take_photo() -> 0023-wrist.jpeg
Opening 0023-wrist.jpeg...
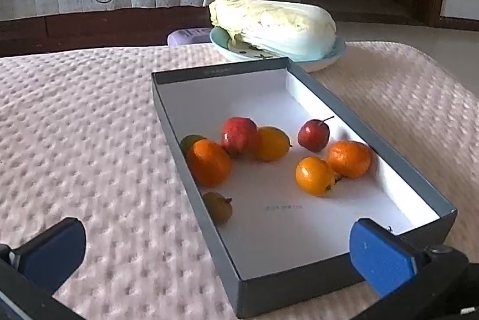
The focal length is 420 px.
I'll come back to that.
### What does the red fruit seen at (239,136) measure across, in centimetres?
3.1

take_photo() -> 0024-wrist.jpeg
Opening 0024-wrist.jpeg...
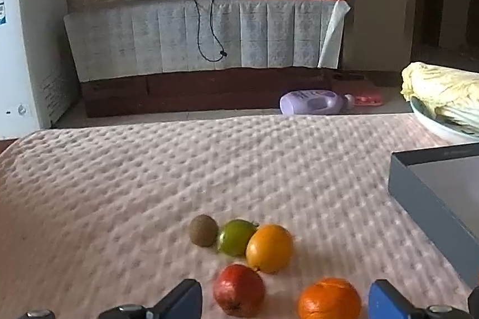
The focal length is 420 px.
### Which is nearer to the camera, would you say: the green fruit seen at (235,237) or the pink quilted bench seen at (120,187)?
green fruit

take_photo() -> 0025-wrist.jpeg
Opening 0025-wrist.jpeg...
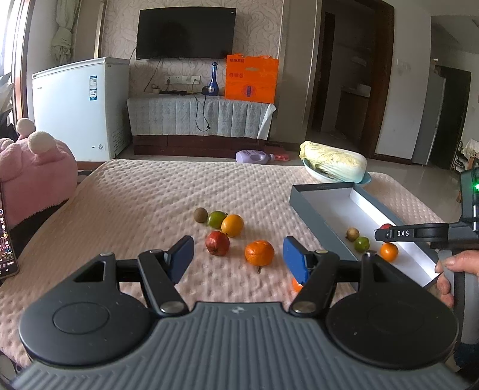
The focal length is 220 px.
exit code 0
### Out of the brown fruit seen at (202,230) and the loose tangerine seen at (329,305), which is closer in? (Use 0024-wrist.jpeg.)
loose tangerine

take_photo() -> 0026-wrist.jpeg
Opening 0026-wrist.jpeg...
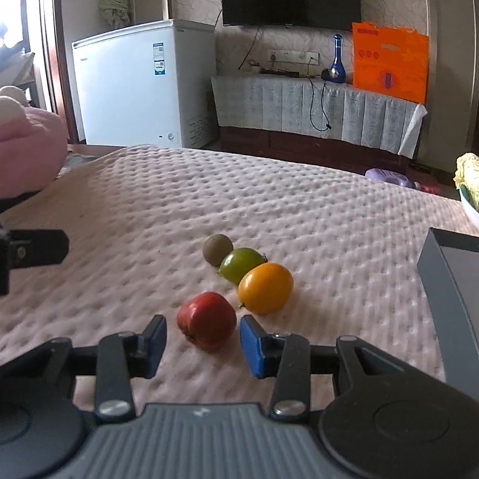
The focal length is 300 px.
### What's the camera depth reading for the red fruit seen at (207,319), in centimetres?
17.0

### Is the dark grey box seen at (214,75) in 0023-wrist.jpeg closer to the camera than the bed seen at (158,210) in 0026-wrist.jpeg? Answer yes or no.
no

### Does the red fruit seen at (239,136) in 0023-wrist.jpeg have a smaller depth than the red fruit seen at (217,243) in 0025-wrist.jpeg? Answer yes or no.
no

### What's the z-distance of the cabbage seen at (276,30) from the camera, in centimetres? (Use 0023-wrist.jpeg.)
57.8

